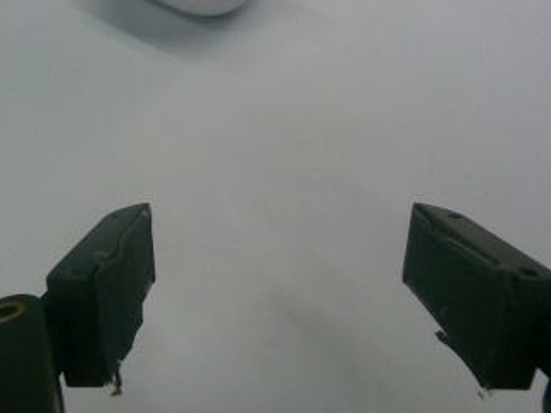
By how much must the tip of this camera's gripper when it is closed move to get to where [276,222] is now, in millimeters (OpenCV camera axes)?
(0, 1, 64)

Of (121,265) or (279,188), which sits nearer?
(121,265)

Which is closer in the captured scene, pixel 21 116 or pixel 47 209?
pixel 47 209

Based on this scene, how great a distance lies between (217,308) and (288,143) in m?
0.094

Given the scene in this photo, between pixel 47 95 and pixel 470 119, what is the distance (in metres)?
0.246

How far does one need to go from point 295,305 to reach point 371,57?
163 mm

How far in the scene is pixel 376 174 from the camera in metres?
0.192

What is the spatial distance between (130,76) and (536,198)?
0.756 feet

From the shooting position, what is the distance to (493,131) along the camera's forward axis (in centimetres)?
20.6

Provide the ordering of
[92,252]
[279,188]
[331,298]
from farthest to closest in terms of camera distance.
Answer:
[279,188], [331,298], [92,252]

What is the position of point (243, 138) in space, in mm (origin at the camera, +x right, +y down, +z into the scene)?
(-18, -37, 202)

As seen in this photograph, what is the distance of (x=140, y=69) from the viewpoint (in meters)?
0.229

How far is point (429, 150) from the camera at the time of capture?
19.9 cm

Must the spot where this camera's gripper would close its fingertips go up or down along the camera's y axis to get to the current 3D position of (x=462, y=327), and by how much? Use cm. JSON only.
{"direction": "down", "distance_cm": 1.9}

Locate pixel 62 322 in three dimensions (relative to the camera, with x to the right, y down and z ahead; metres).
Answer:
(-0.039, 0.021, 0.065)

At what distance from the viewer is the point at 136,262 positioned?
0.085m

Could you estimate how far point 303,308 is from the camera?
0.157m

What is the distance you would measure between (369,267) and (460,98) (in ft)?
0.393

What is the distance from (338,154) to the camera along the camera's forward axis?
19.8cm

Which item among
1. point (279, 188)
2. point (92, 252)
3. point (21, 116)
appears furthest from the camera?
point (21, 116)

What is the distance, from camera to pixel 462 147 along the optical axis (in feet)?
0.659

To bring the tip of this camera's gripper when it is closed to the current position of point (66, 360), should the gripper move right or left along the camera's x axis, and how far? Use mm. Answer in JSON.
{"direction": "left", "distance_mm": 39}

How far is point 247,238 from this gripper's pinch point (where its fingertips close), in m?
0.062

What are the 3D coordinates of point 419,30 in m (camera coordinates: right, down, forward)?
(0.093, -0.115, 0.251)

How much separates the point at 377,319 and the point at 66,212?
153 millimetres

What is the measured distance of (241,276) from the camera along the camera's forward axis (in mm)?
164

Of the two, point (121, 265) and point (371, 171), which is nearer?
point (121, 265)
